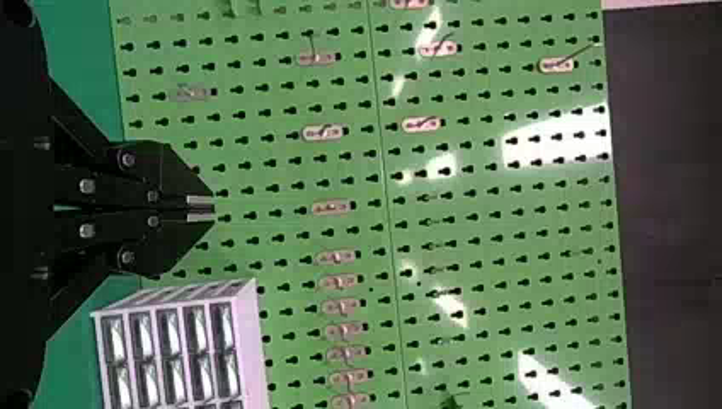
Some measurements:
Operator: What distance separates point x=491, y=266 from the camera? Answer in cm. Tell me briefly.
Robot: The camera is separated from point x=491, y=266 by 76.3 cm.
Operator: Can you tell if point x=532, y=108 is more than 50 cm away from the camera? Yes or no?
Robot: yes
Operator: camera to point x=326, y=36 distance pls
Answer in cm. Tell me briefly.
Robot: Measured from the camera, point x=326, y=36 is 72.7 cm away.
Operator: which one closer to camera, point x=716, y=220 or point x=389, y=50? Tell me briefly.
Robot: Of point x=716, y=220 and point x=389, y=50, the lower depth value goes to point x=389, y=50.
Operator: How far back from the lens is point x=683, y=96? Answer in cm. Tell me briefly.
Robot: The depth of point x=683, y=96 is 84.4 cm.
